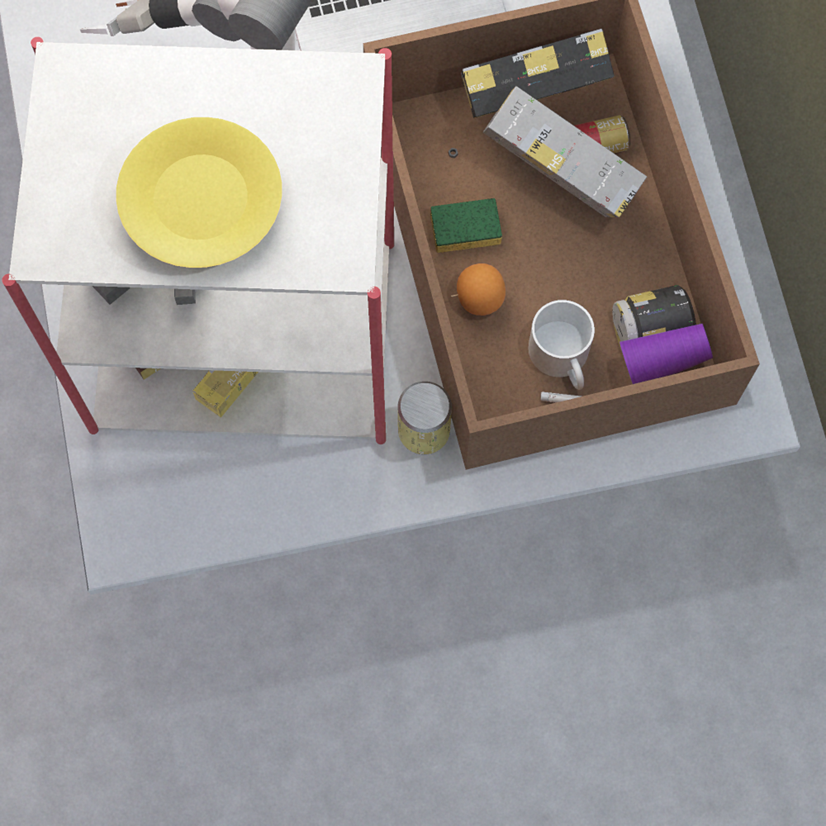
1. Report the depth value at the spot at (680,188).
2.42 m.
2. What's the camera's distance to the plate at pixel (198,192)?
1.94 m.
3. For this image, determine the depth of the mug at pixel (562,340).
2.47 m.
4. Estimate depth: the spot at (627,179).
2.35 m.
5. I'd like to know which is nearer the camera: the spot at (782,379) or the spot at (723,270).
The spot at (723,270).
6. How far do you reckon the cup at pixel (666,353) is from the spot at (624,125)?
0.39 m.
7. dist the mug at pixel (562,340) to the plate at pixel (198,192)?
0.71 m.
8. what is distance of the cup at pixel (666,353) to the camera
2.34 m.
